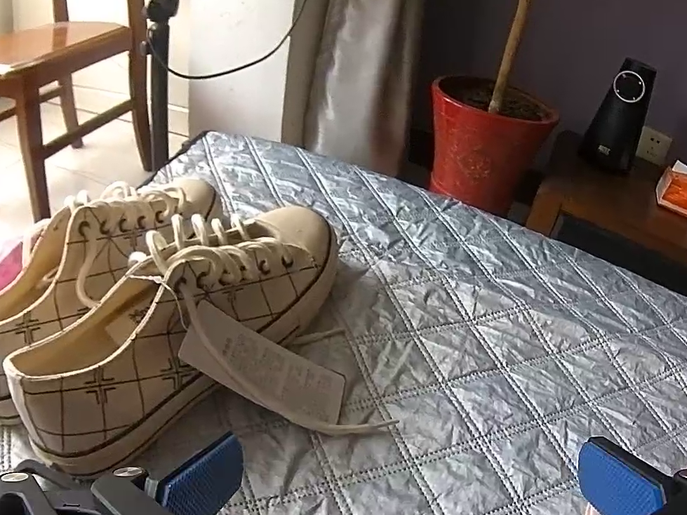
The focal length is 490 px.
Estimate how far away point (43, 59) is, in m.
0.504
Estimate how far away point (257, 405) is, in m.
0.288
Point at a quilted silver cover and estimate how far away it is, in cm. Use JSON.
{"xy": [503, 345], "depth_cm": 36.1}
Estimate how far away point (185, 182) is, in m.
0.359
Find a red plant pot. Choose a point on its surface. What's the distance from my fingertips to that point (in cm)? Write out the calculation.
Where the fingertips would meet: pixel (413, 448), depth ≈ 13.1 cm
Red plant pot: pixel (483, 152), depth ≈ 77.6 cm
Ahead = object depth − fingertip depth = 77.6 − 13.1 = 64.5 cm
Right of the fingertips ≈ 11.6 cm
Down from the fingertips ≈ -31.1 cm
Distance = √(ahead² + right² + down²) = √(64.5² + 11.6² + (-31.1)²) = 72.5 cm
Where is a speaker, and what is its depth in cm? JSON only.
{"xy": [612, 136], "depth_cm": 83.0}
